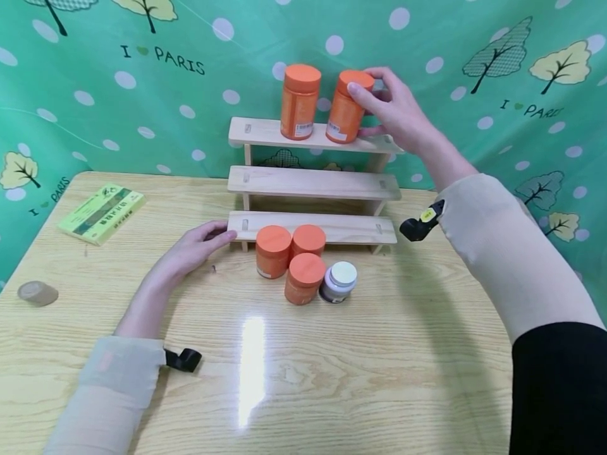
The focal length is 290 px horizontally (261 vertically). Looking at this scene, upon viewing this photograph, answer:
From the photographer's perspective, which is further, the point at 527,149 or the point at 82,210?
the point at 527,149

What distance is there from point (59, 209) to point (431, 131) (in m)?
0.63

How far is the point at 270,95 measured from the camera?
1.570ft

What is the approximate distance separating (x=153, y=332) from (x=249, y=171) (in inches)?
11.89

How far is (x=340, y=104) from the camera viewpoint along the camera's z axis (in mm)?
439

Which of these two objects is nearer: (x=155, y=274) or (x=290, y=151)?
(x=155, y=274)

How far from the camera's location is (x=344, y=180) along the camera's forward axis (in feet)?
1.70

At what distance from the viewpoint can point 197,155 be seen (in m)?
0.59

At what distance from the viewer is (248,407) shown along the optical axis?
392 mm

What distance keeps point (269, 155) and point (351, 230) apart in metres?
0.23

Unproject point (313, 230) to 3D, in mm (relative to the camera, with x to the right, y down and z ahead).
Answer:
(16, 4, 450)

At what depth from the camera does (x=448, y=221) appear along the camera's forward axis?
1.076 ft

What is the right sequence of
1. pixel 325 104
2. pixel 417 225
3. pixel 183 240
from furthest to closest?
pixel 325 104
pixel 183 240
pixel 417 225

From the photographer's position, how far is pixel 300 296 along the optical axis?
1.450 feet

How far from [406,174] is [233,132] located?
37.1 cm

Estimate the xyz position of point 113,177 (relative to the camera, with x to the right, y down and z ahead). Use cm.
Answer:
(-39.2, -11.3, 61.0)

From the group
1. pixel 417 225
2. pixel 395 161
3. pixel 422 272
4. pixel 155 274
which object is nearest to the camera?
pixel 417 225

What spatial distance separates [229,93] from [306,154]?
0.19 meters

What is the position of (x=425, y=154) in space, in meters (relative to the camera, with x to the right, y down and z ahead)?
(0.156, -0.103, 0.374)

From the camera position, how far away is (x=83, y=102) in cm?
47.4

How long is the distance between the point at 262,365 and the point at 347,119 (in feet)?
1.39

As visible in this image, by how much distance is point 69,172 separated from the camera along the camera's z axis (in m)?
0.60

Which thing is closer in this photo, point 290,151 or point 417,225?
point 417,225
